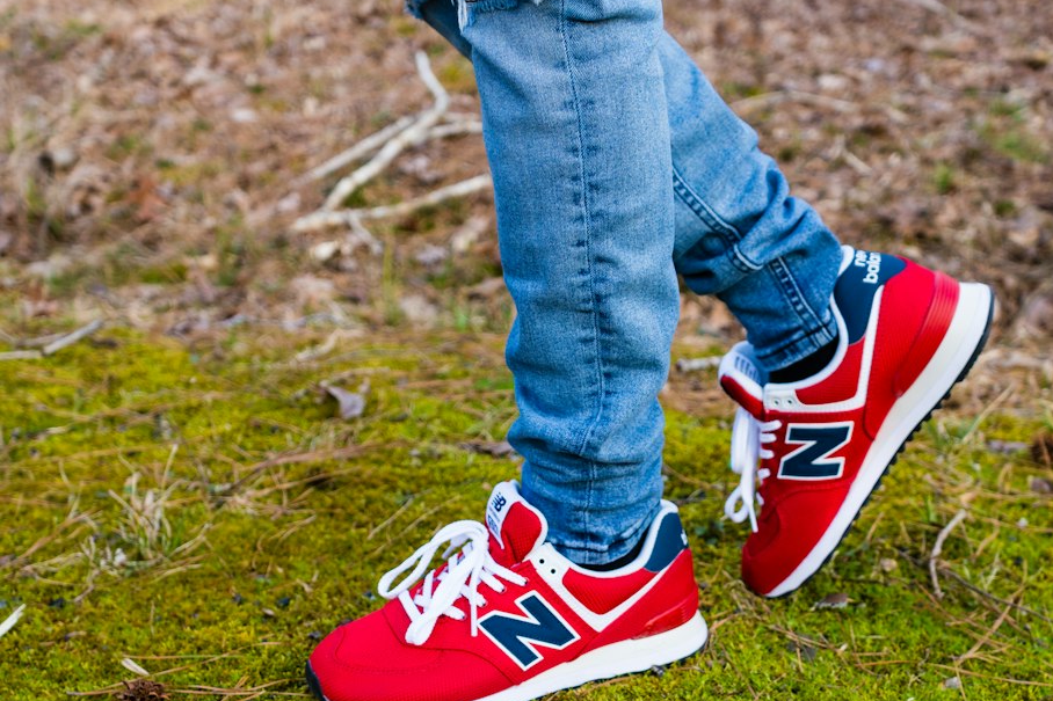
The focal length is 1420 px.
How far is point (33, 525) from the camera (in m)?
1.216
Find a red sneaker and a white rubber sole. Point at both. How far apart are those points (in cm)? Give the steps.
Red sneaker: pixel (506, 621), depth ≈ 98.8 cm
White rubber sole: pixel (549, 679), depth ≈ 99.9 cm
Offset in the image plane ≈ 5.2 cm
Depth offset = 99.9 - 98.8 = 1.1 cm
Total distance = sqrt(offset in the image plane^2 + depth offset^2) = sqrt(5.2^2 + 1.1^2) = 5.3 cm
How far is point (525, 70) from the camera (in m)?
0.868
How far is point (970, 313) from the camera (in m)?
1.083
